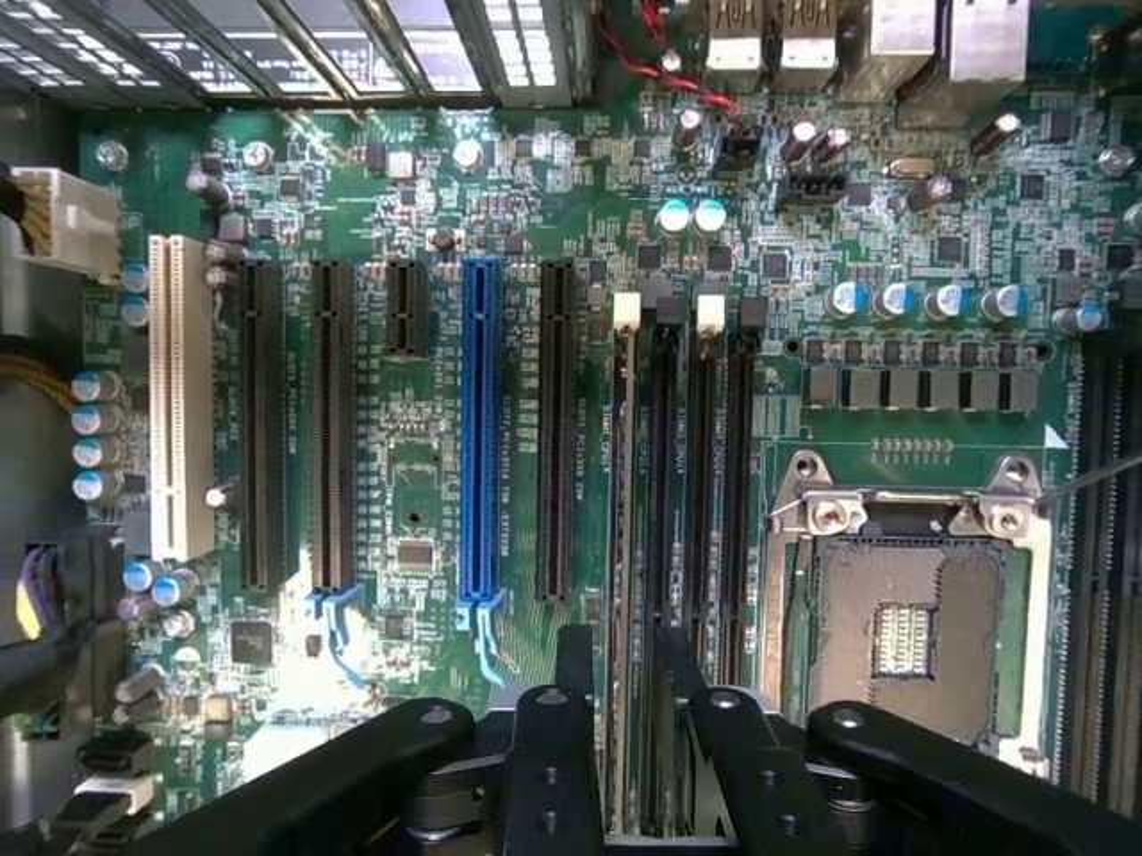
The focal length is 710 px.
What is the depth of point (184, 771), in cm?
20.3
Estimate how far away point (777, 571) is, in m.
0.190
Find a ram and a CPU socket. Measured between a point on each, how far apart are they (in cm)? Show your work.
Ram: at (623, 537), depth ≈ 19.0 cm
CPU socket: at (902, 625), depth ≈ 18.8 cm
Difference in the image plane ≈ 7.9 cm
Depth difference = 19.0 − 18.8 = 0.2 cm
Distance = √(difference in the image plane² + depth difference²) = √(7.9² + 0.2²) = 7.9 cm
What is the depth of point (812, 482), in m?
0.188
